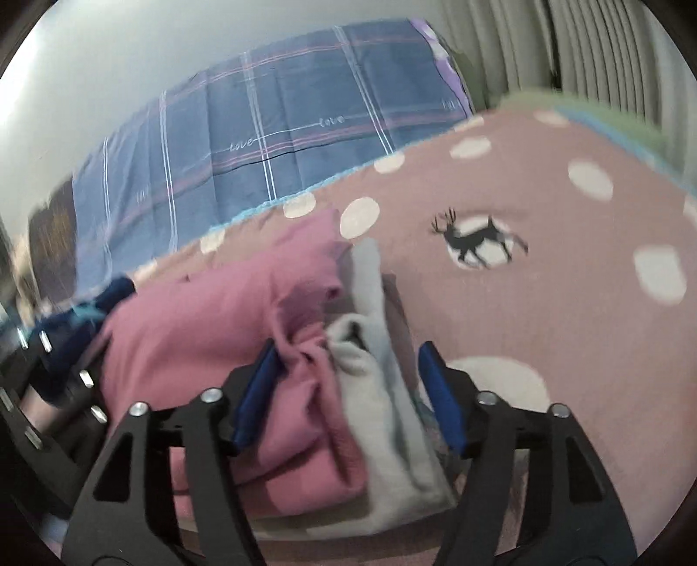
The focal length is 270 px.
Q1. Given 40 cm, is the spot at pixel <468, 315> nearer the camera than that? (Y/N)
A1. Y

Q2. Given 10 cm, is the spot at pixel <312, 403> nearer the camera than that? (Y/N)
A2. Y

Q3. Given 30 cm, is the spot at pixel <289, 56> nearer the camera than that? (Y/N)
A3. N

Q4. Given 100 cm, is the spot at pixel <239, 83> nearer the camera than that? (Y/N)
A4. Y

